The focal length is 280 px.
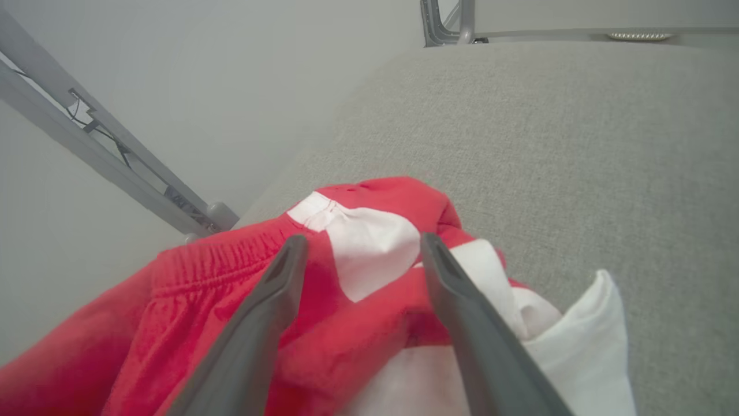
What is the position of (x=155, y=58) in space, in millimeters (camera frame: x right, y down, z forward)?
(-319, -216, 414)

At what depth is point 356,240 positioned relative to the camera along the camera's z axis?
4.28 inches

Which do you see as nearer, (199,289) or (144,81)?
(199,289)

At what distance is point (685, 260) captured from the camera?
0.509ft

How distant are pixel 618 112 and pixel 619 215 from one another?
0.369 feet

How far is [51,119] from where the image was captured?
33.8 centimetres

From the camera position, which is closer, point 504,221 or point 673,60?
point 504,221

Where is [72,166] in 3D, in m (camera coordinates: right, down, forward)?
(-0.395, -0.049, 0.363)

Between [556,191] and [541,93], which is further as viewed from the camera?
[541,93]

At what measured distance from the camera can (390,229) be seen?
0.363ft

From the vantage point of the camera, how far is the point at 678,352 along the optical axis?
131 millimetres

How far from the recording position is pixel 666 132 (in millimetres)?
212

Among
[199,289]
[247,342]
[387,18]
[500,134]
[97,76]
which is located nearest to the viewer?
[247,342]

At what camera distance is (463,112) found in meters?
0.289

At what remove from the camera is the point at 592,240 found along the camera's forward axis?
17.4 centimetres

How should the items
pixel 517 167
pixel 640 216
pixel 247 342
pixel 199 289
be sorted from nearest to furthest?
pixel 247 342, pixel 199 289, pixel 640 216, pixel 517 167

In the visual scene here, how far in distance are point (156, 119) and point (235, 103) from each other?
13.8 centimetres

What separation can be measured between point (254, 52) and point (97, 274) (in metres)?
0.454

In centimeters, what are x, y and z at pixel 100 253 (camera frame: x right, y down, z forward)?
(-40.1, 7.6, 41.3)

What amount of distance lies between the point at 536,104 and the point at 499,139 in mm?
61

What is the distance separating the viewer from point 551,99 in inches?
10.48

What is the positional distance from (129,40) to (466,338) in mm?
542

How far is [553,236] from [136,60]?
0.549 metres
